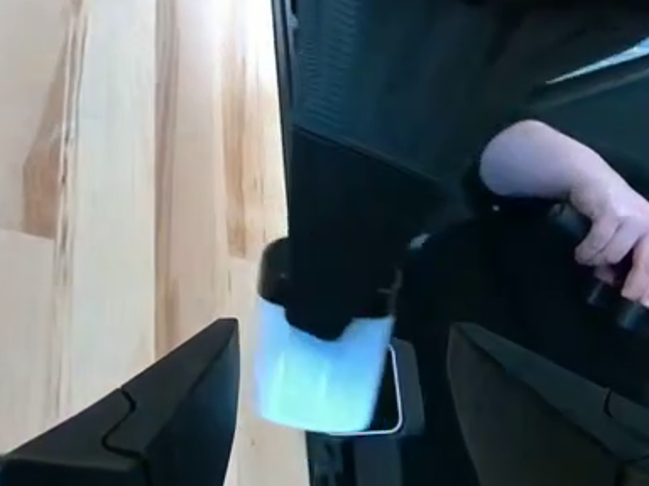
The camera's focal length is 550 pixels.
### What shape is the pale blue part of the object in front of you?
It is roughly rectangular with rounded lower corners.

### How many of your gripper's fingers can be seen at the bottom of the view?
Two fingers

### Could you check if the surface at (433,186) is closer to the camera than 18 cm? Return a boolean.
True

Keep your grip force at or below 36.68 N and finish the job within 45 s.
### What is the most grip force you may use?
36.68 N

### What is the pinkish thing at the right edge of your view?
It is a person's hand.

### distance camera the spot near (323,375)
Approximately 11.2 cm.

